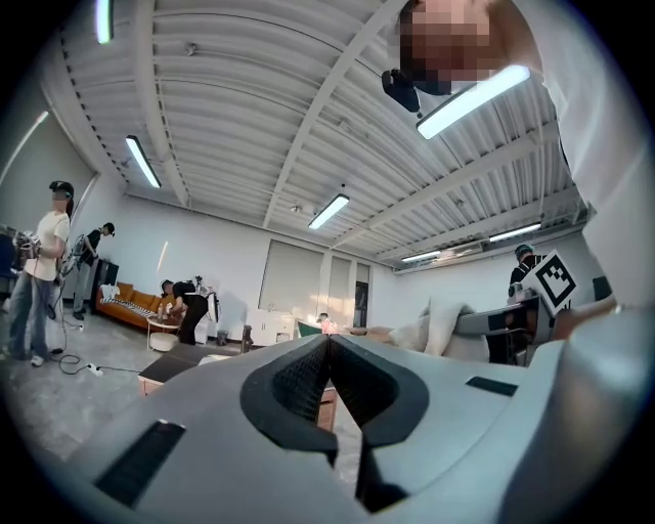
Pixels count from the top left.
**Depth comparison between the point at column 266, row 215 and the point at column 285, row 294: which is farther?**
The point at column 285, row 294

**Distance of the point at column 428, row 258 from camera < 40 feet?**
Yep

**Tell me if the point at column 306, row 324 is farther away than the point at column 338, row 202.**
Yep

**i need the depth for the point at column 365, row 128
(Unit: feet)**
4.7 feet

